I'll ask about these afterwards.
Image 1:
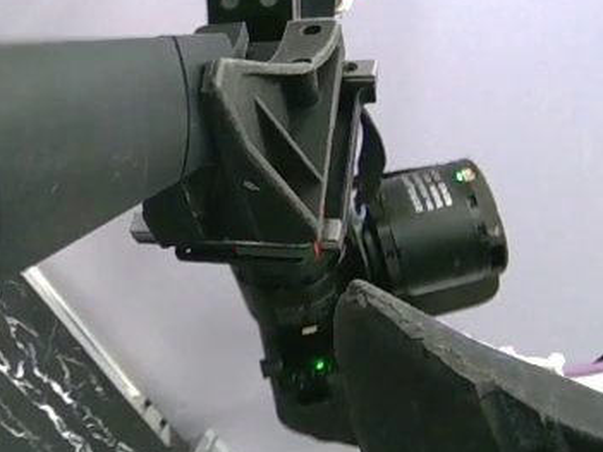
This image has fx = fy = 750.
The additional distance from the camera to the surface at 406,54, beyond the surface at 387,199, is 37.2 cm.
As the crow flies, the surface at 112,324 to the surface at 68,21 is 35.2 cm.
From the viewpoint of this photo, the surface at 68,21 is 77.5 cm away.
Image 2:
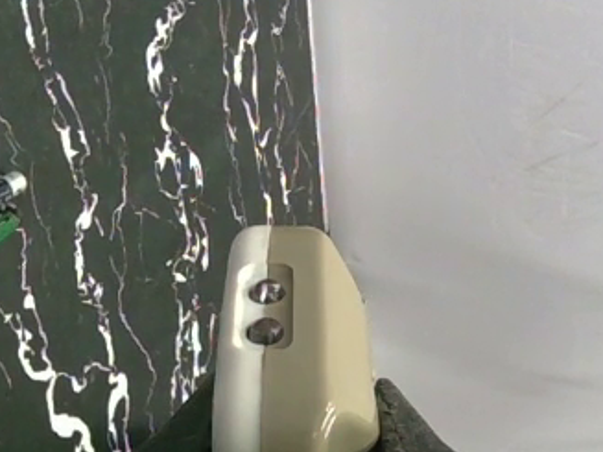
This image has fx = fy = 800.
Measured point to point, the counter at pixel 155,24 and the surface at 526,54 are 35.7 cm apart.
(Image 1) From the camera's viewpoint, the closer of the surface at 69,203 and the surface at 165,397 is the surface at 69,203.
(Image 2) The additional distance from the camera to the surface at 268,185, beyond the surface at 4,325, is 26.3 cm.
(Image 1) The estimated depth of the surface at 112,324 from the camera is 85.7 cm.
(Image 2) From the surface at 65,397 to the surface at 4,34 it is 17.4 cm.
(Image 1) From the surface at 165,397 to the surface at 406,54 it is 46.7 cm.
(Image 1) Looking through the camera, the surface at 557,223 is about 76.4 cm away.
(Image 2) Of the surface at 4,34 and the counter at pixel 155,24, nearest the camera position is the surface at 4,34.
